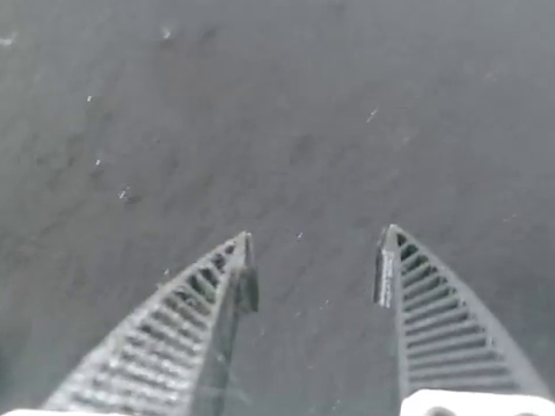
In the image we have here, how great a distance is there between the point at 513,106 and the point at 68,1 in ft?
0.805

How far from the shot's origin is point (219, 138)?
0.247 meters

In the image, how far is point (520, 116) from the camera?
0.764 feet

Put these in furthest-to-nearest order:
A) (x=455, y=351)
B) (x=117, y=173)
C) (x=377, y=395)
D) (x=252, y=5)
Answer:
1. (x=252, y=5)
2. (x=117, y=173)
3. (x=377, y=395)
4. (x=455, y=351)

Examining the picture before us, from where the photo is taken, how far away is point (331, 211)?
224mm

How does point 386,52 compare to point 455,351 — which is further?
point 386,52

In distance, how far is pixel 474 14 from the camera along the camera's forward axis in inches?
10.31

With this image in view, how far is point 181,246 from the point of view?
0.740 feet

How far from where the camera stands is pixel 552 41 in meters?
0.249

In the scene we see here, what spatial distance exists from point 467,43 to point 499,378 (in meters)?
0.208

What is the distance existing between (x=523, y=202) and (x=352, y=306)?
0.084 meters

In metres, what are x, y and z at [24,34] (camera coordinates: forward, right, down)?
(0.292, -0.138, -0.095)

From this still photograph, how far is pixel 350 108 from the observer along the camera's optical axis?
0.807 feet

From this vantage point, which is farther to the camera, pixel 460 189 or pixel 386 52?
pixel 386 52

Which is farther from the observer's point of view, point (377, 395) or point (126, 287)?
point (126, 287)

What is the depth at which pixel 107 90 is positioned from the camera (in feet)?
0.878

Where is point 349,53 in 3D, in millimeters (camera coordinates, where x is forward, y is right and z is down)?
(260, 36, -78)

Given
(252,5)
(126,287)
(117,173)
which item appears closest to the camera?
(126,287)

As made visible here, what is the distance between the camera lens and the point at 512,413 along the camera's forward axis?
76 mm

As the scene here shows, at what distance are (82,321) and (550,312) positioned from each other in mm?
181

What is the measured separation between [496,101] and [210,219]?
142 millimetres

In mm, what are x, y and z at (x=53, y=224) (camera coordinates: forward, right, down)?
(238, -98, 7)
